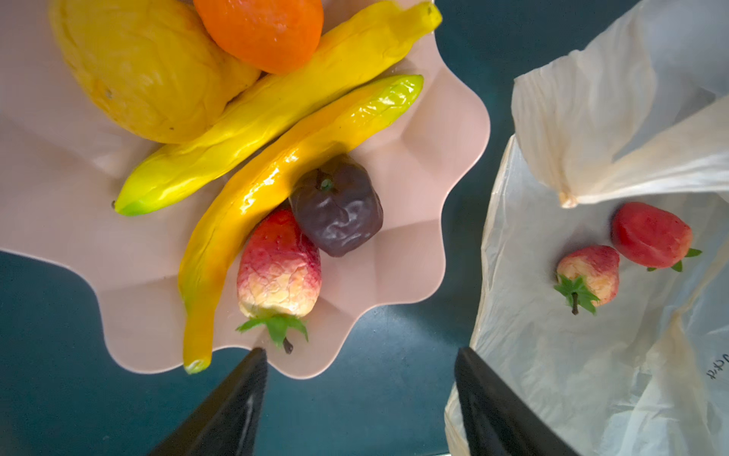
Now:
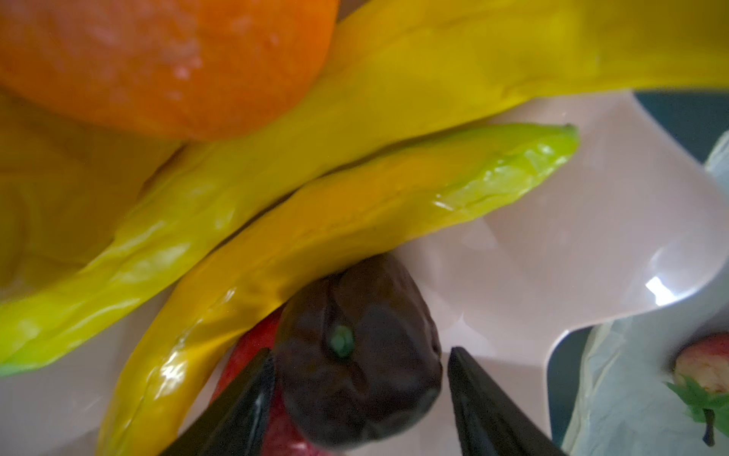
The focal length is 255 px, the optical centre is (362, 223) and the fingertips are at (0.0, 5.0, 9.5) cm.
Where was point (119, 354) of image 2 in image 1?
[184, 232]
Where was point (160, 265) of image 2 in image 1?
[228, 155]
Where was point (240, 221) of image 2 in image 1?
[268, 137]
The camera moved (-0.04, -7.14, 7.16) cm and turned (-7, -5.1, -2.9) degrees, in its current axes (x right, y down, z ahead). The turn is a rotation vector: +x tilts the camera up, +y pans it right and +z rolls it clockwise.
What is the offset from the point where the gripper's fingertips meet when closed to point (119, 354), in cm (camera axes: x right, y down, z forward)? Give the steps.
In image 1: (184, 232)
Lens distortion: small
With the camera's turn undone = (184, 232) rotated by (7, 5.1, 2.9) degrees = (216, 193)
Parallax in y = 193 - 354 = -161 px
Pixels from centre = 193 - 223 = -30 px
Depth = (focal length · move down - pixels from centre · move ahead) / parallax = (255 · (-7.14) - (-30) · 7.16) / (-161) = (-1820.7 - (-214.8)) / (-161) = -1605.9 / (-161) = 10.0 cm
Right of the camera ≈ -9.6 cm
Down from the camera ≈ 4.8 cm
From the fingertips = (right, down, depth) - fingertips = (-9.6, 4.8, 10.0) - (0.0, 5.0, 9.5) = (-9.6, -0.2, 0.5) cm
Is that point where the fingertips would close? no
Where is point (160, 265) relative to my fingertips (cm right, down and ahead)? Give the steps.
In image 1: (228, 155)
Lens distortion: small
With the camera's turn undone = (228, 155) rotated by (7, 5.1, 2.9) degrees = (255, 118)
Parallax in y = 118 - 265 = -147 px
Pixels from centre = 118 - 223 = -105 px
Depth = (focal length · move down - pixels from centre · move ahead) / parallax = (255 · (-7.14) - (-105) · 7.16) / (-147) = (-1820.7 - (-751.8)) / (-147) = -1068.9 / (-147) = 7.3 cm
Right of the camera = (x - centre x) · depth / focal length = (160 - 362) · 7.3 / 255 = -5.8 cm
Down from the camera = (y - centre y) · depth / focal length = (265 - 223) · 7.3 / 255 = 1.2 cm
From the fingertips = (right, down, depth) - fingertips = (-5.8, 1.2, 7.3) - (0.0, 5.0, 9.5) = (-5.8, -3.8, -2.2) cm
Is that point where the fingertips would close? no
